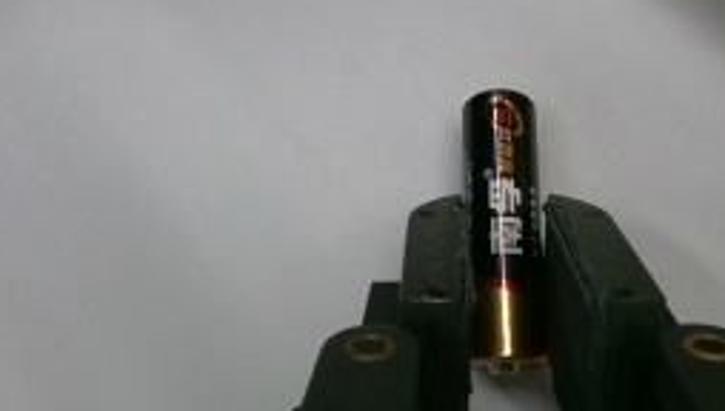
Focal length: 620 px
**Question:** is the surface at <152, 98> closer than 0.3 m to the camera
**Answer:** yes

**Question:** Is the distance from the camera to the surface at <226, 329> greater than the distance to the surface at <475, 363>?
**Answer:** yes

**Question:** how far away is the surface at <489, 132> from the camera in this shot
Measure in m.
**Answer:** 0.095 m

**Question:** Give an estimate of the distance between the surface at <152, 98> and the surface at <104, 398>. Measure in m.
**Answer:** 0.062 m

**Question:** Please determine how far apart the surface at <226, 329> and the surface at <281, 241> are. Measure in m.
**Answer:** 0.019 m

**Question:** How much distance separates the camera from the surface at <592, 241>, in m?
**Answer:** 0.077 m

